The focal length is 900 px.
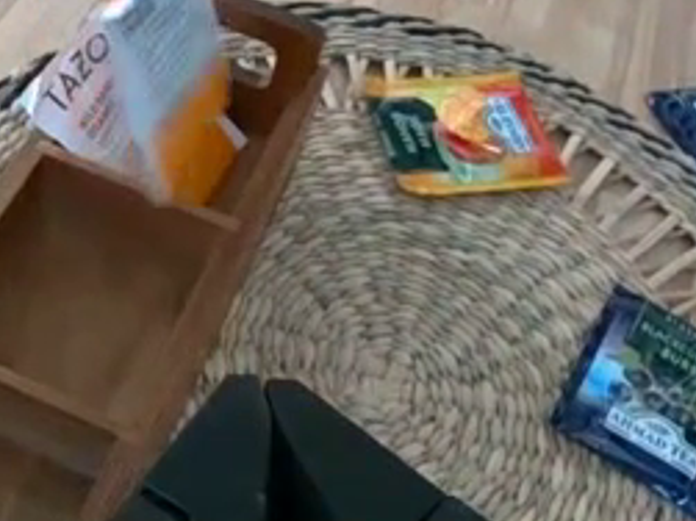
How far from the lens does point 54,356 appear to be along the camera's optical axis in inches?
10.95

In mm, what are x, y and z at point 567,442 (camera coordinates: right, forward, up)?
(72, 320, -62)

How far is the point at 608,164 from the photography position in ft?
1.326

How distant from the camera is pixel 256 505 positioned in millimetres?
72

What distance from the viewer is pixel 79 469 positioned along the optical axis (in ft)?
0.847

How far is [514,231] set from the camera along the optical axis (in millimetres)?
369

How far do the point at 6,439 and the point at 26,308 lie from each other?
0.048 m

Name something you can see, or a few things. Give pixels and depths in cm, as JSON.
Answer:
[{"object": "orange-and-white tea sachet", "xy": [145, 81], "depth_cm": 27.0}]

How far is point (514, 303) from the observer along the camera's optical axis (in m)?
0.348

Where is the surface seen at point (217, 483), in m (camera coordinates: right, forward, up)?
(-0.011, 0.075, -0.019)

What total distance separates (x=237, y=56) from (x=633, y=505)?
0.662 feet

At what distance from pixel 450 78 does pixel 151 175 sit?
0.173 m

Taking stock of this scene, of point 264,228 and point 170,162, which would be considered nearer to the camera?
point 170,162

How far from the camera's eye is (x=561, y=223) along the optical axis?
0.378m

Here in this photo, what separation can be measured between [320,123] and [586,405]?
15.1cm

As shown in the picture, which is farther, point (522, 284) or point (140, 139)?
point (522, 284)

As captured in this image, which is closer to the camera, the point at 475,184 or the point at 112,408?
the point at 112,408

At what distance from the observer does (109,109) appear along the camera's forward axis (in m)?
0.271
